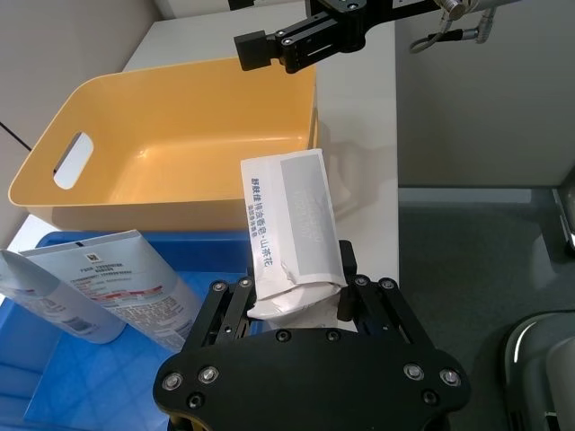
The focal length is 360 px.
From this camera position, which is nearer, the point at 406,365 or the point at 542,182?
the point at 406,365

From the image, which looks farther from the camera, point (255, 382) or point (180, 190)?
point (180, 190)

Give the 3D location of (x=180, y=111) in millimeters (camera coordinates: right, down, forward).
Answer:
(-131, -128, 434)

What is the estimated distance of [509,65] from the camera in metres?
0.777

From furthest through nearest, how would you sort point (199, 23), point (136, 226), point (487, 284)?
point (487, 284)
point (199, 23)
point (136, 226)

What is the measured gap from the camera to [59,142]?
14.91 inches

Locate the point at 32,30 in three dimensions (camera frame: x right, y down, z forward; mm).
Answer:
(-340, -248, 469)

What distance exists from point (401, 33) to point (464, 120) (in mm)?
311

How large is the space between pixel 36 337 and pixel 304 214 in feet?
1.114

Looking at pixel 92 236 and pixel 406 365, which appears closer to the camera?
pixel 406 365

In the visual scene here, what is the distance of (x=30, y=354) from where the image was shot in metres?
0.337

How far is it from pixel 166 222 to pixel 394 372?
254mm

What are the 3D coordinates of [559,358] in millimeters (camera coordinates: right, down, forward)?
(465, 244, 597)

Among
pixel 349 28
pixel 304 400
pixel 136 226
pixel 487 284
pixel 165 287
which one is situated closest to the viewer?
pixel 304 400

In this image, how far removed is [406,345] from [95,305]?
0.955 feet

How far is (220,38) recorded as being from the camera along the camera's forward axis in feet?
2.149

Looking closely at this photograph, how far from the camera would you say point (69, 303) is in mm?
282

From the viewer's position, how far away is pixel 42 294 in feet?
0.848

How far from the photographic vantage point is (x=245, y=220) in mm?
300

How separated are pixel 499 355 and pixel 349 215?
65.5 cm

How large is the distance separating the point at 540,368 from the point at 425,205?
0.582 meters

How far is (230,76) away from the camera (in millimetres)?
389

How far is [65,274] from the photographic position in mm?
214
